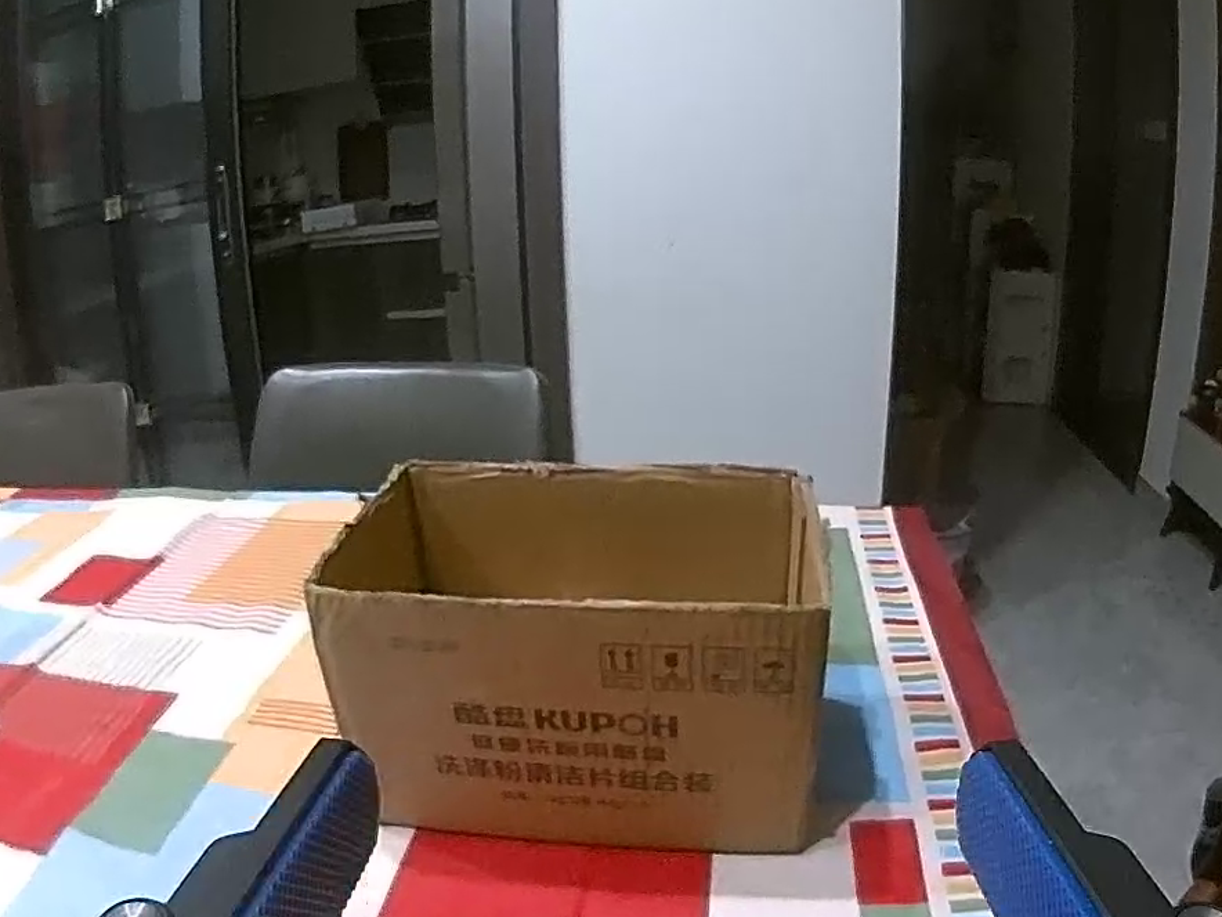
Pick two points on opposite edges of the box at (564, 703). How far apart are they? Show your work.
Real size ≈ 20.7 cm
Opposite edges: (561, 843), (571, 465)
Size in the image = √((571 - 561)² + (843 - 465)²) = 378 px
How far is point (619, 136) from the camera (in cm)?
138.9
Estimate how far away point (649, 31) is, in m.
1.31
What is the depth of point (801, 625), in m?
0.34
